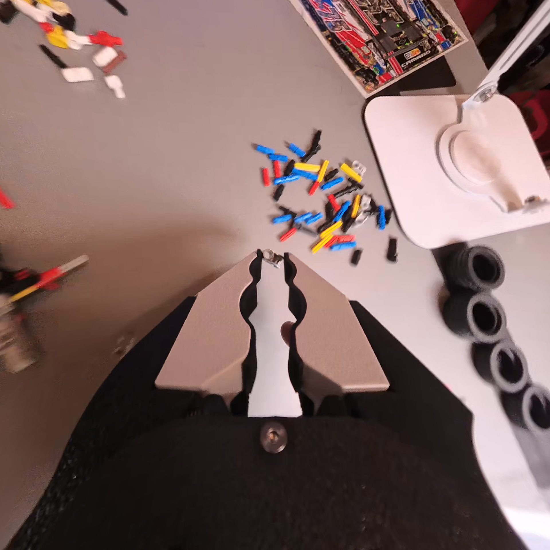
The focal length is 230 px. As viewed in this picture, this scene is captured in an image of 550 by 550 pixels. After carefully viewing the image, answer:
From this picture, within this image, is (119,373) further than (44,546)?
Yes

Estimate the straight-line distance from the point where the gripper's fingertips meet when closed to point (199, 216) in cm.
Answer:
7.6

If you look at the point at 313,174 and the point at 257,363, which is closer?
the point at 257,363

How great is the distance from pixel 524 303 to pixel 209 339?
0.321 m

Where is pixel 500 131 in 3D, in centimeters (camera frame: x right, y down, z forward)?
(26.3, -16.7, 26.9)

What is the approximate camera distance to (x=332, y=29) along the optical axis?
0.828 ft

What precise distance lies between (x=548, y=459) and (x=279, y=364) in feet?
0.869

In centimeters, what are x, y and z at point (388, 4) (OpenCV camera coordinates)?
(13.7, -32.8, 27.9)

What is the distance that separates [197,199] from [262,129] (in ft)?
0.303

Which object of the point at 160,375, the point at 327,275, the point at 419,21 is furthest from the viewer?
the point at 419,21

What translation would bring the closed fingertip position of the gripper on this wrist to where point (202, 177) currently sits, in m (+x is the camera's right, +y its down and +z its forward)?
(-0.060, -0.066, 0.039)

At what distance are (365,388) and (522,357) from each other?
245 millimetres

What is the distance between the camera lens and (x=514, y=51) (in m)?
0.214

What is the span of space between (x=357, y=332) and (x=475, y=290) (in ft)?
0.647

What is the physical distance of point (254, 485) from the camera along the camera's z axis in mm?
43

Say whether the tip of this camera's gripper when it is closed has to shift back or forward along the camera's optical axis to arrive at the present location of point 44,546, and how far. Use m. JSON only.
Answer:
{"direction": "back", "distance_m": 0.115}

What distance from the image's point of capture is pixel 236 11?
0.754 feet

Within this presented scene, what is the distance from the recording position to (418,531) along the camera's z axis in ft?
0.125

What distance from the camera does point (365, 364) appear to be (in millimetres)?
69

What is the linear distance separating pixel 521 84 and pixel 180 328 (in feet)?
7.599

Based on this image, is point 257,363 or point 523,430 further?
point 523,430

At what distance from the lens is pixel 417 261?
220mm

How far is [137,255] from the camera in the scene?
0.170m

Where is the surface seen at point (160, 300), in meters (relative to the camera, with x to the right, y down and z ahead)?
(-0.083, 0.018, 0.167)

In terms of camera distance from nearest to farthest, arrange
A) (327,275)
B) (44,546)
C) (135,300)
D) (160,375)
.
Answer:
(44,546) → (160,375) → (135,300) → (327,275)

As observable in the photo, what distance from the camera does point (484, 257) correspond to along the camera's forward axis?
0.704 ft

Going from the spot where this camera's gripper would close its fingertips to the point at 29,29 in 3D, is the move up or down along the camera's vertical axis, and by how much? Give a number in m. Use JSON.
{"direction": "up", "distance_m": 0.181}
